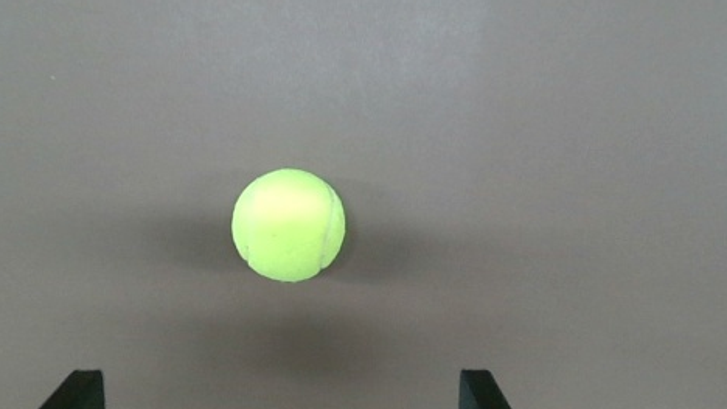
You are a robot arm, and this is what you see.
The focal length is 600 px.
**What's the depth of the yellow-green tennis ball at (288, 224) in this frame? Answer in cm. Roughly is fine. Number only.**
34

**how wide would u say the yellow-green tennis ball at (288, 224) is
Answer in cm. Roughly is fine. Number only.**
6

